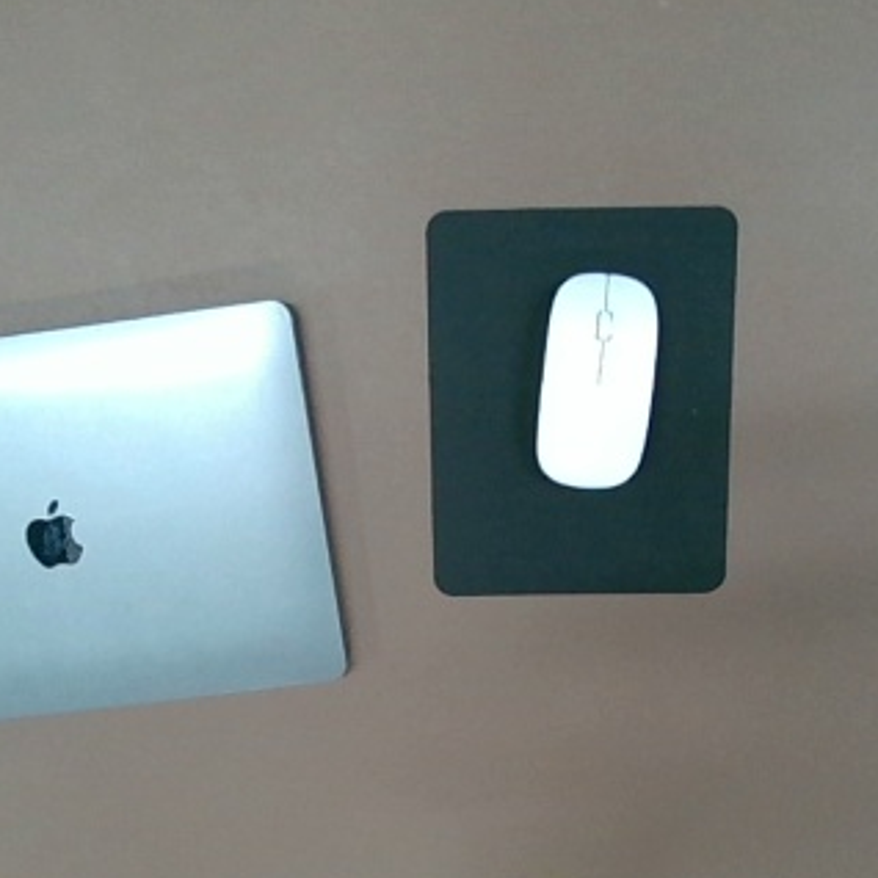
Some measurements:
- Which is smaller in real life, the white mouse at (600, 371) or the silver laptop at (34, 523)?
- The white mouse
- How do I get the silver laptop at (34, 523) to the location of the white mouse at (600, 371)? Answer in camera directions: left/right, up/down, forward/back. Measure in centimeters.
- Right: 30.9 centimeters / up: 7.7 centimeters / back: 3.4 centimeters
